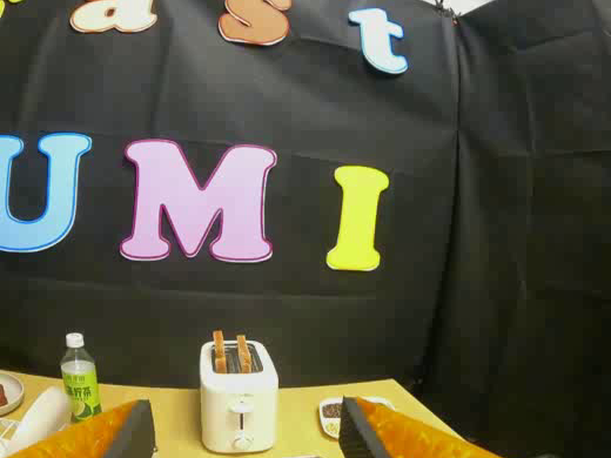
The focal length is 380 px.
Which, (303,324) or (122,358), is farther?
(303,324)

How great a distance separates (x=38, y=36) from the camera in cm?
65.4

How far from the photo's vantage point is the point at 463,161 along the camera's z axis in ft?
3.641

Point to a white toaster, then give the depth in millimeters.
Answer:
[239, 395], 498 millimeters

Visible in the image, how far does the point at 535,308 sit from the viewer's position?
0.858m

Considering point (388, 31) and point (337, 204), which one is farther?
point (388, 31)

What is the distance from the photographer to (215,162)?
32.47 inches

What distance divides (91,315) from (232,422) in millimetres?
435

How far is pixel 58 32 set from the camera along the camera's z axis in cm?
67.5

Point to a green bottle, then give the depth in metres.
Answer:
[80,378], 0.487 metres

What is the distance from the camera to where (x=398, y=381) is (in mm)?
1043

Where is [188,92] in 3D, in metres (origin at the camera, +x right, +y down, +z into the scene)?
(-0.258, -0.366, 0.805)

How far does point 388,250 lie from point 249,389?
61.6 centimetres

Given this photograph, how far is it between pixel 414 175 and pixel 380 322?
0.471 metres

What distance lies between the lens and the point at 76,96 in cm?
70.2

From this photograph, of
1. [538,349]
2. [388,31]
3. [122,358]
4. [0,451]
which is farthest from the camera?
[388,31]

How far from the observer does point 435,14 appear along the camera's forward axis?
1136mm

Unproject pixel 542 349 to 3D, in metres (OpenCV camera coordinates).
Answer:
(0.624, 0.337, 0.810)

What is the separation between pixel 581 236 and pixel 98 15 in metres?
1.347

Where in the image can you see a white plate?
(41, 418)
